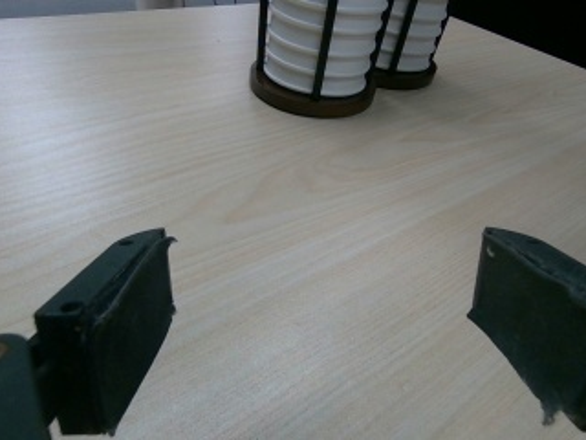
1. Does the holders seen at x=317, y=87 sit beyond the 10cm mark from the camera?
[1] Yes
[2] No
[1]
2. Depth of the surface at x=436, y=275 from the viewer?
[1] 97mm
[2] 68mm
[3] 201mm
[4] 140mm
[3]
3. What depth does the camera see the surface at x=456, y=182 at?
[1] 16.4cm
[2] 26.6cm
[2]
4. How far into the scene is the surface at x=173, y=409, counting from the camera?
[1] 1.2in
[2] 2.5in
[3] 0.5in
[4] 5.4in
[4]
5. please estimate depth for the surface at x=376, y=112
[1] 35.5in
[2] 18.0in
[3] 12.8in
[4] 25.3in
[3]
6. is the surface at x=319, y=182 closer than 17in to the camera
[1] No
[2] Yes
[2]
